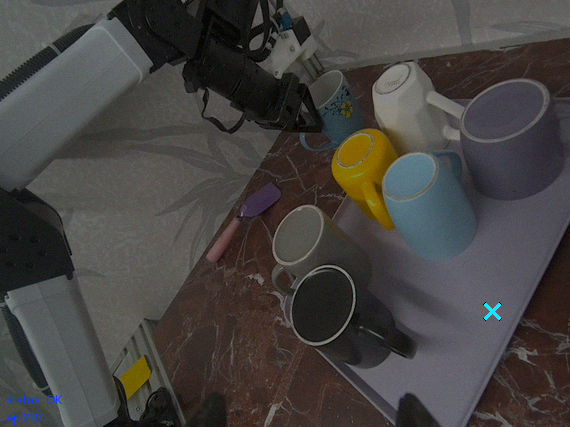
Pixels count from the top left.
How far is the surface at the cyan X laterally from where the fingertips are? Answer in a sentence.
That's 188 mm to the right.

